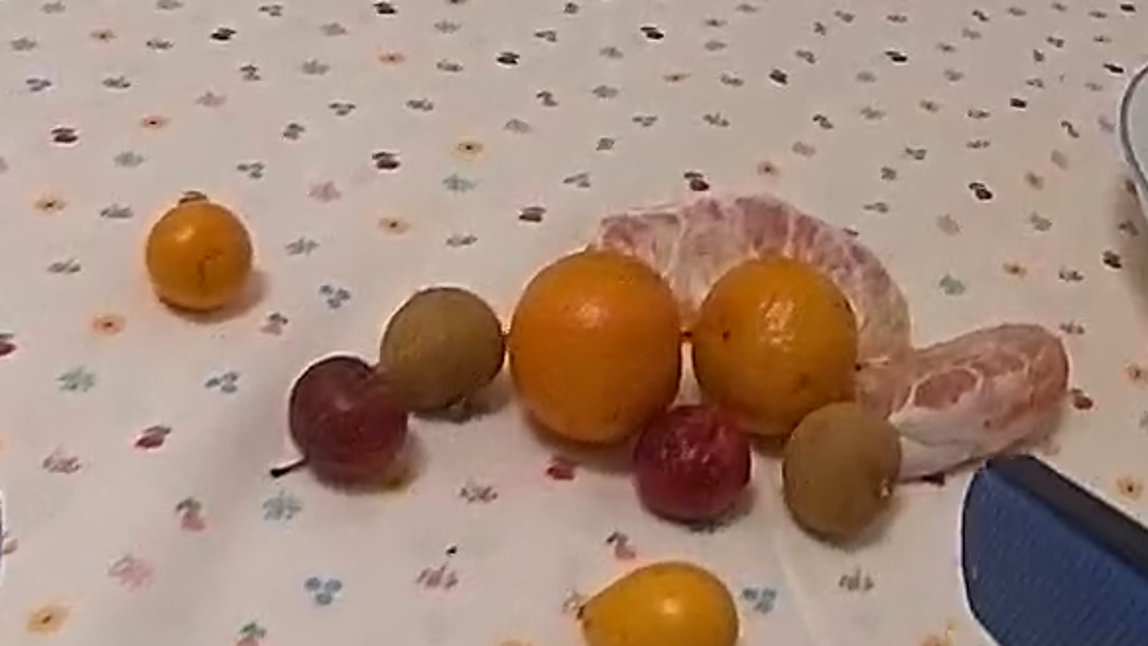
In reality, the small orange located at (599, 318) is 3.7 cm wide.
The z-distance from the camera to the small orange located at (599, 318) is 30.8 cm.
